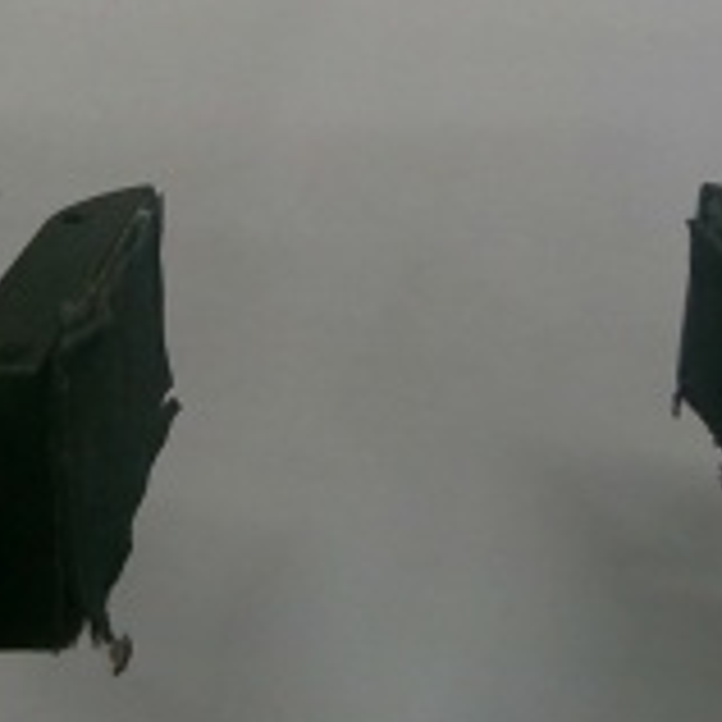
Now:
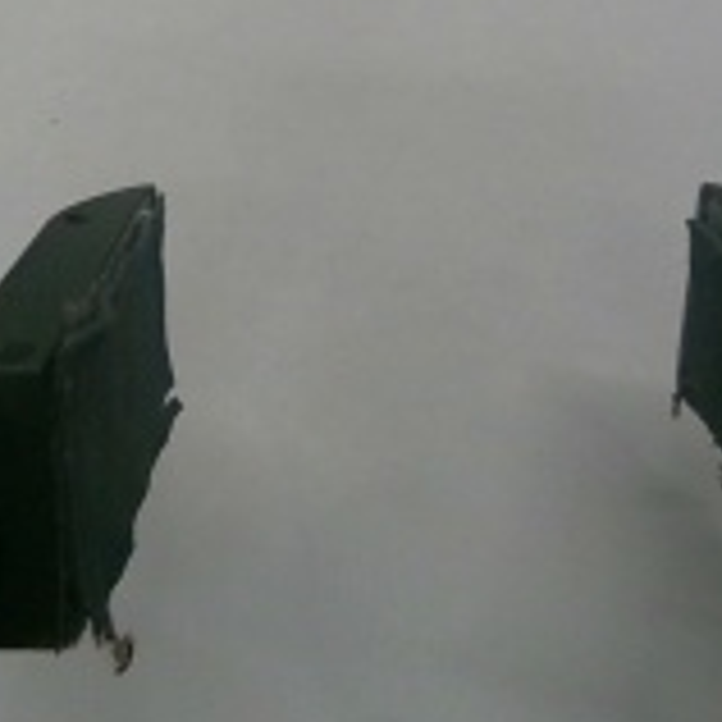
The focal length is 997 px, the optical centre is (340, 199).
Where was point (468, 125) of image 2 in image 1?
[366, 176]
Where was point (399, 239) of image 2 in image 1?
[302, 283]
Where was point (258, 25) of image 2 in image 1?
[181, 94]
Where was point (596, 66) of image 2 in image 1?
[481, 115]
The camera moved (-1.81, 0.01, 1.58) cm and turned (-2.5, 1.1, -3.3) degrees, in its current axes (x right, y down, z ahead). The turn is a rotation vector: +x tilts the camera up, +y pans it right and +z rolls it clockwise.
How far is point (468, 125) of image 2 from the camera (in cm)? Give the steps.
Same point in image 1: (366, 176)
Lens distortion: small
Without the rotation = (366, 176) rotated by (2.5, -1.1, 3.3) degrees = (349, 133)
Shift in x = 349 − 468 = -119 px
Pixels from centre = 349 − 340 = 9 px
Depth = (focal length × move right − pixels from centre × move ahead) ÷ shift = (997 × (-1.81) − 9 × 1.58) ÷ (-119) = (-1804.57 − 14.22) ÷ (-119) = -1818.79 ÷ (-119) = 15.3 cm
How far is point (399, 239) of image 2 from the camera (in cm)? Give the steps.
Same point in image 1: (302, 283)
Lens distortion: small
Without the rotation = (302, 283) rotated by (2.5, -1.1, 3.3) degrees = (279, 237)
Shift in x = 279 − 399 = -120 px
Pixels from centre = 279 − 340 = -61 px
Depth = (focal length × move right − pixels from centre × move ahead) ÷ shift = (997 × (-1.81) − (-61) × 1.58) ÷ (-120) = (-1804.57 − (-96.38)) ÷ (-120) = -1708.19 ÷ (-120) = 14.2 cm
